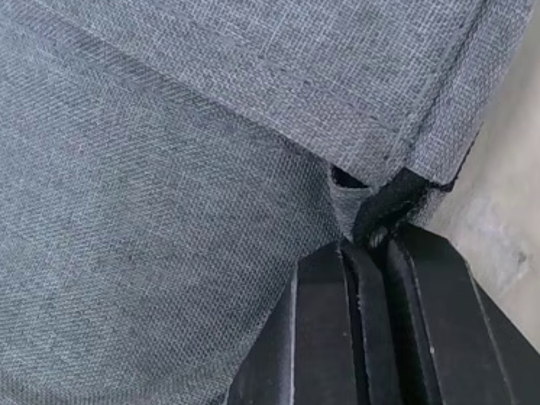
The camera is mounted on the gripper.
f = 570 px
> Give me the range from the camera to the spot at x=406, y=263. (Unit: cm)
Roughly 7.5 cm.
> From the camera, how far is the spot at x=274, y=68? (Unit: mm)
The spot at x=274, y=68 sits about 86 mm away.
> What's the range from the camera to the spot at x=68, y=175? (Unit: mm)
Roughly 105 mm from the viewpoint.
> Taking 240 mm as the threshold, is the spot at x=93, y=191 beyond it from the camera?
No
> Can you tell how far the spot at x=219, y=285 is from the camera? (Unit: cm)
The camera is 9.8 cm from the spot at x=219, y=285.
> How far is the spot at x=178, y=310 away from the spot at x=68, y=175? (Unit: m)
Just about 0.031 m.
